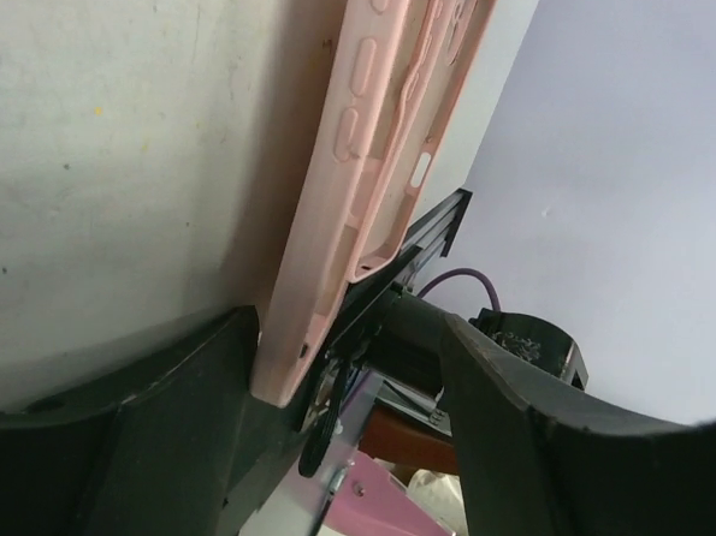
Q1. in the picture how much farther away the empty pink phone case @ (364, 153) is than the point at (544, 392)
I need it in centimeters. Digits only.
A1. 2.7

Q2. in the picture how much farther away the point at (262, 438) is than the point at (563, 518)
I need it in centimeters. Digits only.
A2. 16.7

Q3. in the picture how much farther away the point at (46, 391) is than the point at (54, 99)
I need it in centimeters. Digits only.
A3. 2.2

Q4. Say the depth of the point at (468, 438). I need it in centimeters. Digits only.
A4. 10.9

